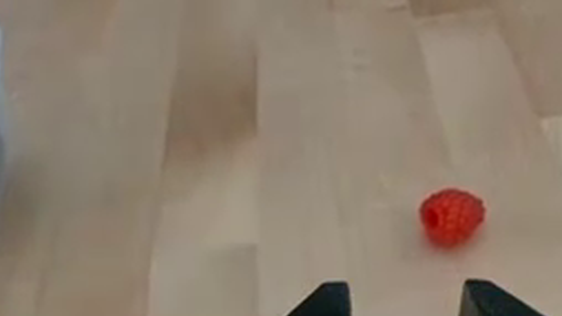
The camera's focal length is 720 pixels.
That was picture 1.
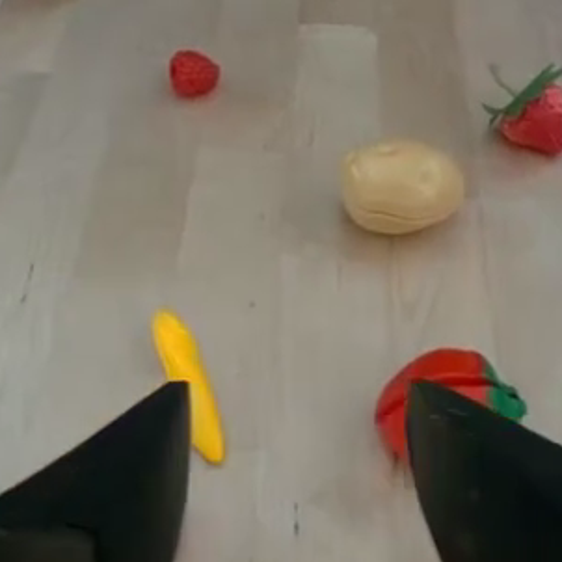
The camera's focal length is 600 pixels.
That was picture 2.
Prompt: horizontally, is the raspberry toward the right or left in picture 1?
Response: Right

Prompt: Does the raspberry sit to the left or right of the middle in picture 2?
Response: Left

